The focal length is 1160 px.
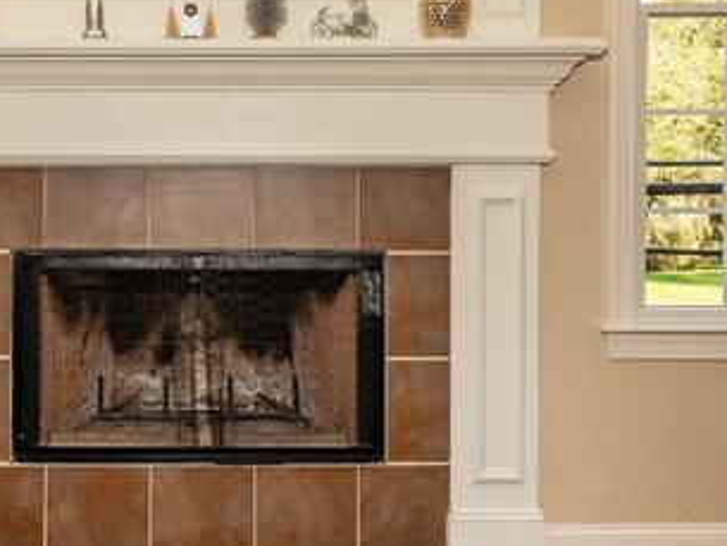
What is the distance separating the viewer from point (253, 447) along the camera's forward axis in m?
3.51

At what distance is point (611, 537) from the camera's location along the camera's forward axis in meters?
3.69

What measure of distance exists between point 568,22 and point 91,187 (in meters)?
1.51

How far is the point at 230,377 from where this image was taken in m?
3.55

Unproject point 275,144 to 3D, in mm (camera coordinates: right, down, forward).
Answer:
(-256, -374, 3354)

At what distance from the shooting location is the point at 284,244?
11.4ft

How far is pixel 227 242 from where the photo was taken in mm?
3437

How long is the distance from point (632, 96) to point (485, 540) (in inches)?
55.1

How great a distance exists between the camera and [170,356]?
3510 mm

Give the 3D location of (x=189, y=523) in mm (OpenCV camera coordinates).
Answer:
(-521, 746, 3472)

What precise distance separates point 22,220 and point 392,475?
4.40 ft

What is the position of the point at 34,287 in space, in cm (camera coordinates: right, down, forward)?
(-98, 5, 338)

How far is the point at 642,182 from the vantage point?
3.67m

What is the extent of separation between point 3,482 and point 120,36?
54.1 inches

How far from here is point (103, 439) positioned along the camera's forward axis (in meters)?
3.46

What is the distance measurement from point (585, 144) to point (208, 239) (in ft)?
3.84

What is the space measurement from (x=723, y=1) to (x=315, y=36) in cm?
130

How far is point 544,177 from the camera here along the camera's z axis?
3574 millimetres
